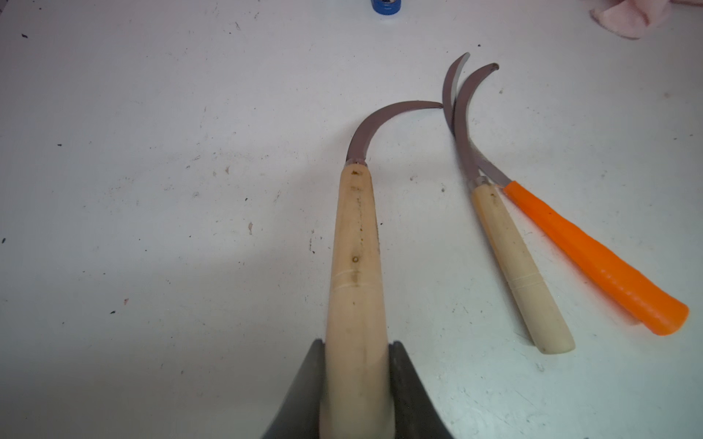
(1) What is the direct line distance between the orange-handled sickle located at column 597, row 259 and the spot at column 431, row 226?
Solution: 5.1 inches
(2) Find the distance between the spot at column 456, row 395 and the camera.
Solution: 7.0 inches
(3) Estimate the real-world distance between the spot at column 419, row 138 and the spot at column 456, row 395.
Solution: 8.3 inches
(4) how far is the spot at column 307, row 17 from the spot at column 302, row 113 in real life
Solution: 5.9 inches
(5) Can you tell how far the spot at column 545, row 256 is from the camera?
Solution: 8.4 inches
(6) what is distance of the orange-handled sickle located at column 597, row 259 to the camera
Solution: 7.7 inches
